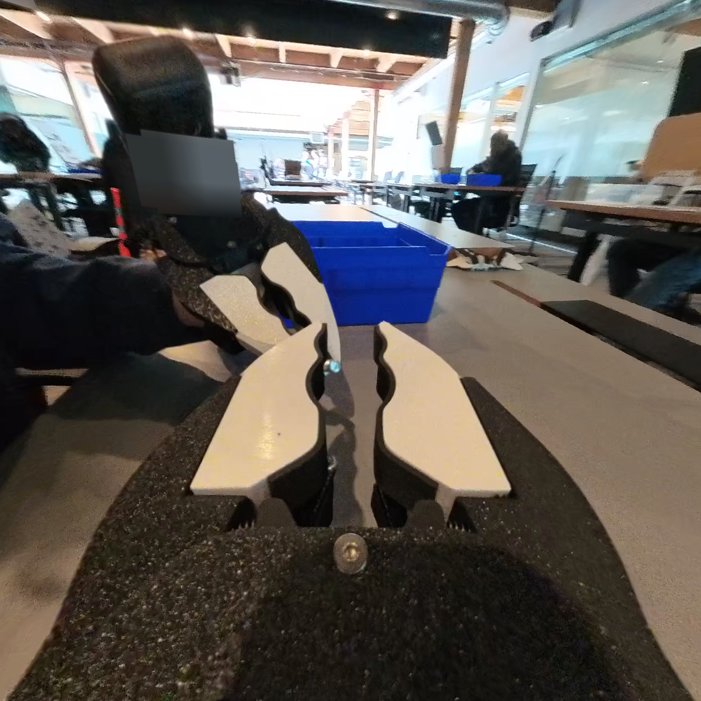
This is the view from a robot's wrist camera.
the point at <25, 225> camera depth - 116.1 cm
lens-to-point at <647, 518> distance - 17.4 cm
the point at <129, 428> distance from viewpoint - 22.3 cm
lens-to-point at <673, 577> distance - 14.8 cm
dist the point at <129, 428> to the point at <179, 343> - 8.4 cm
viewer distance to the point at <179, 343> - 27.5 cm
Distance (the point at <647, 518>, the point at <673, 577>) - 3.2 cm
